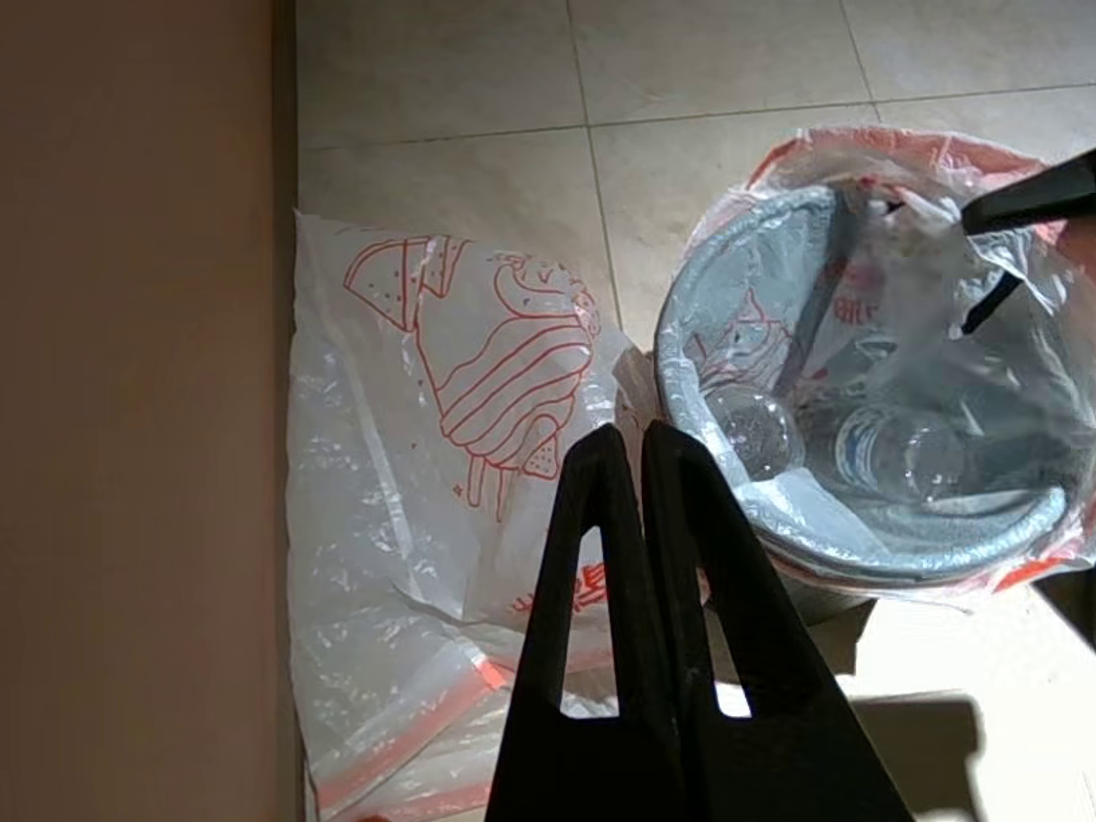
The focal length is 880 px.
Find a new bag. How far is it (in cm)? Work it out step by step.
Position in the image: (450, 443)
Opposite edges: (450, 815), (479, 242)
Size in pixels = √((479 - 450)² + (815 - 242)²) = 574 px
Actual size ≈ 42.0 cm
Depth = focal length × actual size / size in pixels = 880 × 42.0 / 574 = 64.4 cm
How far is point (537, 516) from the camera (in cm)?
60.9
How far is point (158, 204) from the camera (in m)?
0.46
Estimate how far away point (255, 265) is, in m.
0.66
